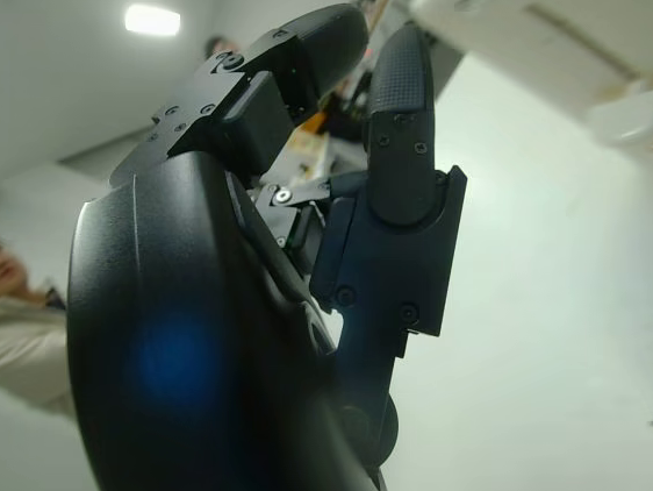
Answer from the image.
Prompt: Can you tell how far the point at (608, 328) is from the camera? Roughly is fine.
Response: Somewhere near 7 in.

Prompt: Which one is less deep in the scene, the point at (504, 465) or the point at (417, 467)?
Response: The point at (504, 465) is closer to the camera.

Prompt: Now determine: the point at (615, 434) or the point at (535, 421), which is farther from the camera?
Response: The point at (535, 421) is farther.

Prompt: Let me know the depth of the point at (442, 23). Roughly is fine.
Response: 5 in from the camera.

Prompt: distance the point at (615, 434) and the point at (504, 465)
Roughly is fine.
Response: They're about 3 in apart.

